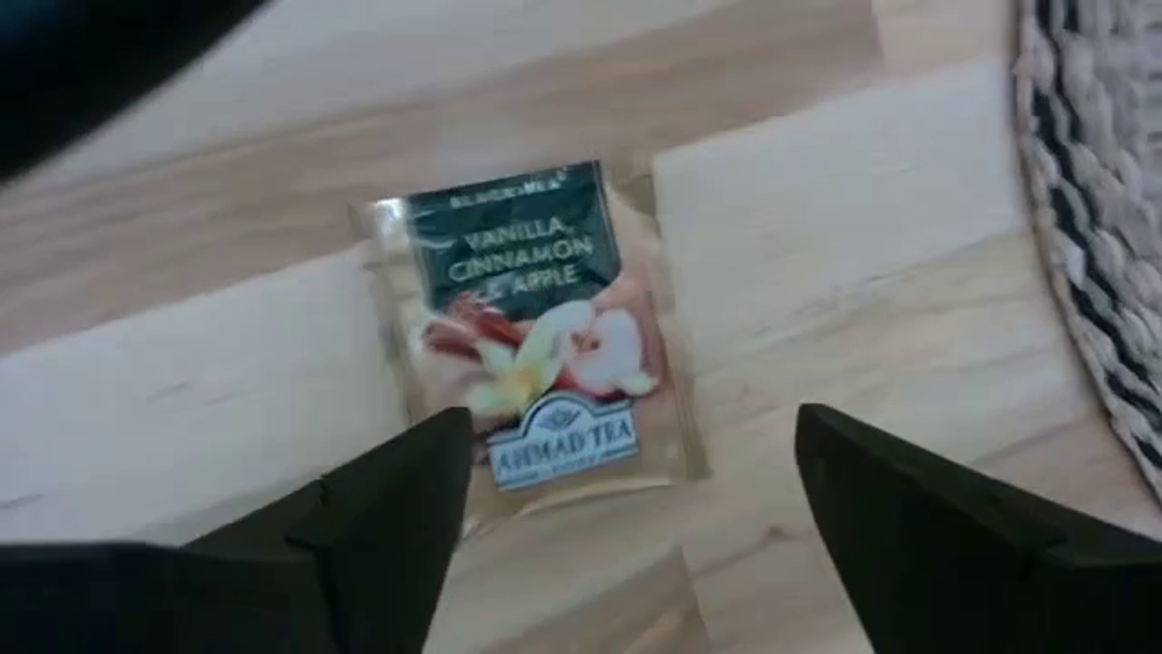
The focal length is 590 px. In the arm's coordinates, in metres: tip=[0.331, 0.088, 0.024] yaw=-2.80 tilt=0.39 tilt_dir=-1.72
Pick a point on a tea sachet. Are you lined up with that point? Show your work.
Tea sachet: at (527, 346)
Spot straight below the gripper: (604, 412)
Offset right in the picture ≈ -0.018 m
Offset up in the picture ≈ 0.016 m
Picture right, in the arm's axes = (cos(yaw), sin(yaw)) = (cos(-2.80), sin(-2.80)) = (-0.942, -0.335)
Picture up, in the arm's axes = (-sin(yaw), cos(yaw)) = (0.335, -0.942)
Move = offset right · picture right + offset up · picture up = -0.018 · (-0.942, -0.335) + 0.016 · (0.335, -0.942) = (0.022, -0.009) m
Target = tip + move = (0.331, 0.088) + (0.022, -0.009) = (0.353, 0.079) m
Length of the move = √(0.022² + (-0.009)²) = 0.024 m
Lined up (within 0.02 m)? 0.024 ≥ 0.02, so no
